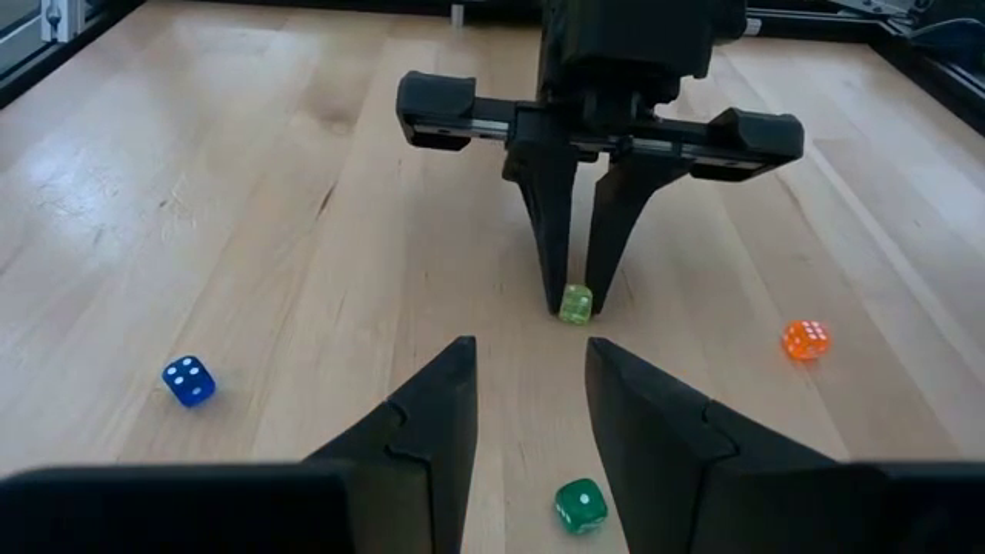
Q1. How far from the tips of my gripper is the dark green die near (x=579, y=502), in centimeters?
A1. approx. 8.8 cm

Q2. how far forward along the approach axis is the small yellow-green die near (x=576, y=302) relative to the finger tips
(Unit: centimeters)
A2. approx. 11.7 cm

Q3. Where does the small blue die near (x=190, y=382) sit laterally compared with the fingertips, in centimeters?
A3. left: 12.7 cm

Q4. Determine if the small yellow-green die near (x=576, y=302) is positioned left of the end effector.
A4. no

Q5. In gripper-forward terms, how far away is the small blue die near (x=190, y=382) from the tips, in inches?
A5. approx. 2.7 in

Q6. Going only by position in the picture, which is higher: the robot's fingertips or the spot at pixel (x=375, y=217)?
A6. the spot at pixel (x=375, y=217)

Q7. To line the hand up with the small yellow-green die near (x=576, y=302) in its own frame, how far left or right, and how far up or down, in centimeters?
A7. right: 2.9 cm; down: 3.8 cm

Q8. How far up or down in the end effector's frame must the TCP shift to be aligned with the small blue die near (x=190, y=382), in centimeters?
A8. down: 5.1 cm

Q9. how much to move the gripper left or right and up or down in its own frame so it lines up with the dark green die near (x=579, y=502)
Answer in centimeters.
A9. right: 2.0 cm; down: 7.7 cm

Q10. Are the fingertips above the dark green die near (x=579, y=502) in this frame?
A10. yes

